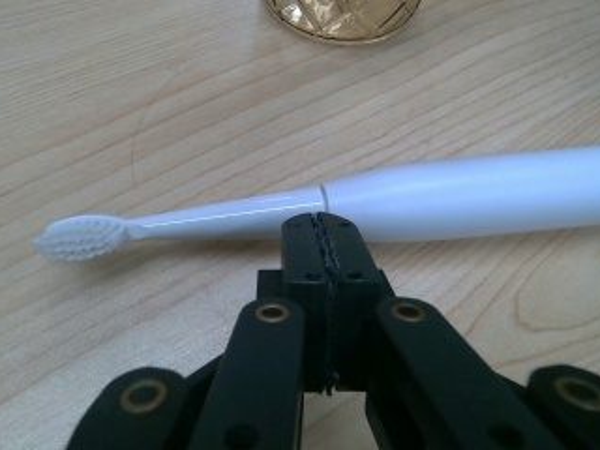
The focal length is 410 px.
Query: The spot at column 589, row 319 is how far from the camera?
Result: 12.8 cm.
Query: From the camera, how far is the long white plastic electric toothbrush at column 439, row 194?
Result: 11.8 cm.
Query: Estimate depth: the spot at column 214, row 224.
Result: 11.7 cm.
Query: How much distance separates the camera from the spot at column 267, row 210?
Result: 10.0 cm.
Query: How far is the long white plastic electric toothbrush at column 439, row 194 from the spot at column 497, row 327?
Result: 4.4 cm.
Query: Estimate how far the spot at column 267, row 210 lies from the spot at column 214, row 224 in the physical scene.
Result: 2.5 cm.
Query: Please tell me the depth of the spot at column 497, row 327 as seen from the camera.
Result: 12.4 cm.
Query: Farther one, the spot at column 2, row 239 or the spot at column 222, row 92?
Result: The spot at column 222, row 92.
